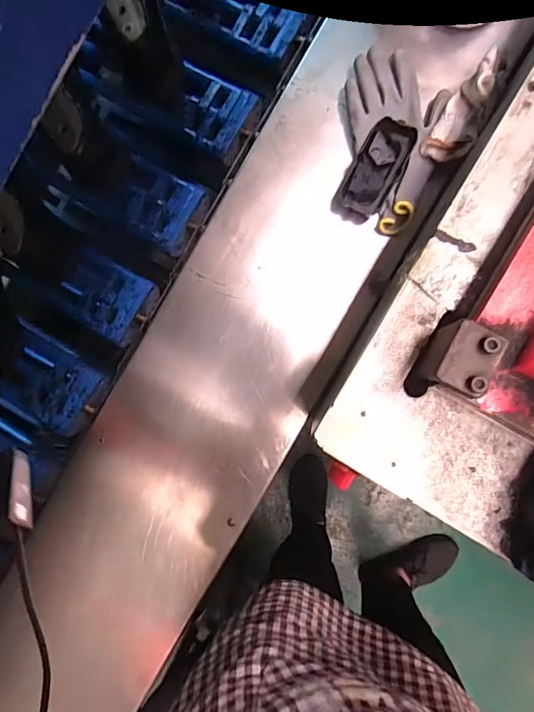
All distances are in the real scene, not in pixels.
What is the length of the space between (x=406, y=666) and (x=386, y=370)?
40.1cm

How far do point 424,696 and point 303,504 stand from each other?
637 mm

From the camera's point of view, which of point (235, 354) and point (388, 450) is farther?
point (235, 354)

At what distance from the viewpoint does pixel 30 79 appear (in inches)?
8.51

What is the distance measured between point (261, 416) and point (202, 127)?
388 mm

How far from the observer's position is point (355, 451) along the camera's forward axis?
0.391 m

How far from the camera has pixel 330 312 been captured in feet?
1.815

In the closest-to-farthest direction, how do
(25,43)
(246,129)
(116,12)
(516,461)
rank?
1. (25,43)
2. (516,461)
3. (116,12)
4. (246,129)

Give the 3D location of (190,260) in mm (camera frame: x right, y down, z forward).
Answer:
(-97, -120, 574)

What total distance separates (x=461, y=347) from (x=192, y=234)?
0.403 meters

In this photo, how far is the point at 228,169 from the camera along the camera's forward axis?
60.8 cm

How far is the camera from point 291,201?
562 mm

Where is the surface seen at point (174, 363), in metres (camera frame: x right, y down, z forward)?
(-0.115, 0.009, 0.567)

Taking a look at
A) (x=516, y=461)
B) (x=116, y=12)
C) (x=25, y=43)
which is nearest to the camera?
(x=25, y=43)

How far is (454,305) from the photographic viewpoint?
15.16 inches

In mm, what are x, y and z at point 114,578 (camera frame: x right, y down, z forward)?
(-192, 281, 574)

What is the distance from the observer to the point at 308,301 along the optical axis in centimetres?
55.8

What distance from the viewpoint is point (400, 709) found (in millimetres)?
378

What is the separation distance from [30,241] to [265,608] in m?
0.547

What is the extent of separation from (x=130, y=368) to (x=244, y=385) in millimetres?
144

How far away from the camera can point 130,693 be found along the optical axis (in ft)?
1.865

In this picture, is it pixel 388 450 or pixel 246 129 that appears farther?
pixel 246 129

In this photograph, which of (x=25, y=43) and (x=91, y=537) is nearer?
(x=25, y=43)
